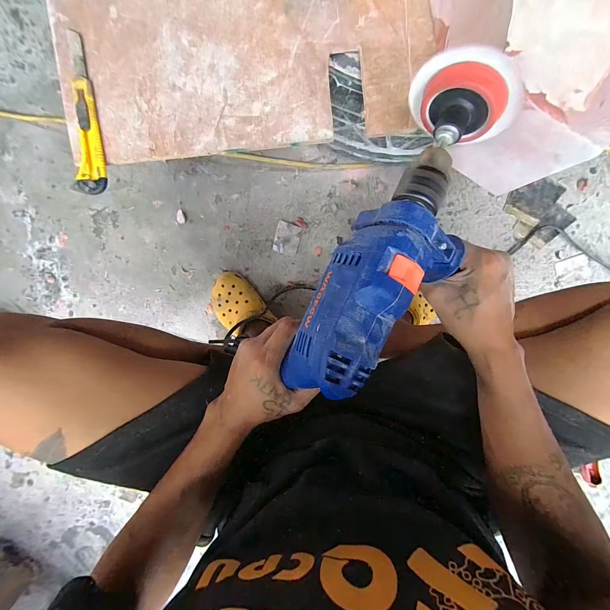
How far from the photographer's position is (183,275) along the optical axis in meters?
0.687

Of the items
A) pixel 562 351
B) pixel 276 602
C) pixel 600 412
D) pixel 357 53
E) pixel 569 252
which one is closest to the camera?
pixel 276 602

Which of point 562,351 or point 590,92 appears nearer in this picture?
point 590,92

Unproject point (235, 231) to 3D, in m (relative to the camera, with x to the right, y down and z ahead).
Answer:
(-0.163, -0.174, 0.666)

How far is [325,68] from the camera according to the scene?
1.198 ft

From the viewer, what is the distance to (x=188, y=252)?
68.0 centimetres

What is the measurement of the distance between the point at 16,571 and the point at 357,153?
4.448 feet

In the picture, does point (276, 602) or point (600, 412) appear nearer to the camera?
point (276, 602)

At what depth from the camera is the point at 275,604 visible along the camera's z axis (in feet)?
0.618

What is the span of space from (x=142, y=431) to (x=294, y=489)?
0.608 ft

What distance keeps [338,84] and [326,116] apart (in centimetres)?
6.8

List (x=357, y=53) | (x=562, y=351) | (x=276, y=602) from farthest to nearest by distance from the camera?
(x=357, y=53), (x=562, y=351), (x=276, y=602)

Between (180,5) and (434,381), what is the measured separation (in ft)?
1.939

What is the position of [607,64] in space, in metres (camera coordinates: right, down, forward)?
(0.243, -0.193, 0.227)

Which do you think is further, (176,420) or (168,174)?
(168,174)

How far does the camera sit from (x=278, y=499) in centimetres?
30.9

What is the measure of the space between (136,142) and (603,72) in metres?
0.499

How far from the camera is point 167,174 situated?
2.178ft

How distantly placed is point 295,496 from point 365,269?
266mm

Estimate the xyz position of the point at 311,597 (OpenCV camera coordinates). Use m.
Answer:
(0.004, 0.197, 0.190)

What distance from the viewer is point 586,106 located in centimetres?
23.2

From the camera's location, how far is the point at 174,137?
0.384 metres

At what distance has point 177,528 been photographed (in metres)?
0.290
